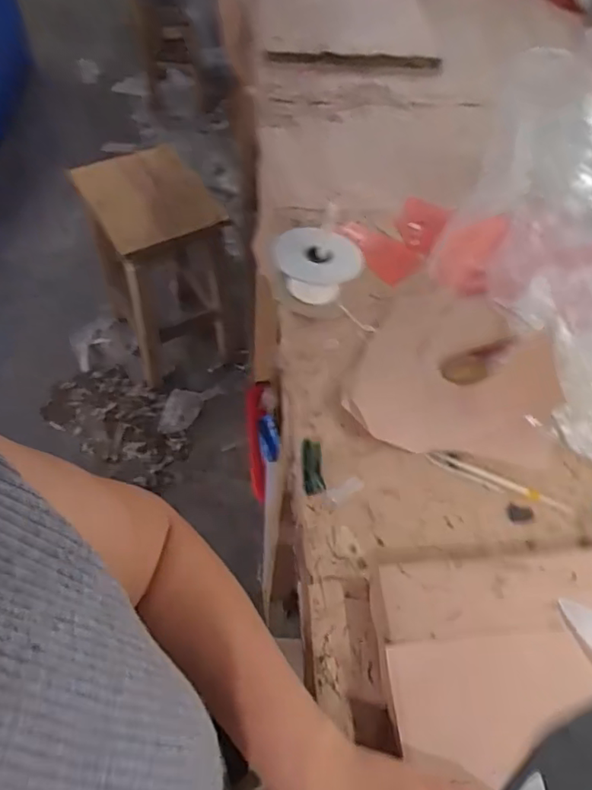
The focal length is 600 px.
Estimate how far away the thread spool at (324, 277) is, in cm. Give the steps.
Opposite edges: (274, 262), (364, 263)
Physical size ~ 9.8 cm
Size in the image = sqrt((364 - 274)**2 + (263 - 262)**2) = 90 px
Distance = focal length * physical size / size in the image = 600 * 9.8 / 90 = 65.3 cm
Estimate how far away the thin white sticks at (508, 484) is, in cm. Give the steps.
Opposite edges: (431, 453), (568, 514)
Physical size ~ 13.5 cm
Size in the image = sqrt((568 - 431)**2 + (514 - 453)**2) = 150 px
Distance = focal length * physical size / size in the image = 600 * 13.5 / 150 = 54.0 cm
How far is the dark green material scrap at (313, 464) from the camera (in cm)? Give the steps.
Opposite edges: (308, 439), (315, 495)
Physical size ~ 5.0 cm
Size in the image = sqrt((315 - 308)**2 + (495 - 439)**2) = 56 px
Distance = focal length * physical size / size in the image = 600 * 5.0 / 56 = 53.6 cm
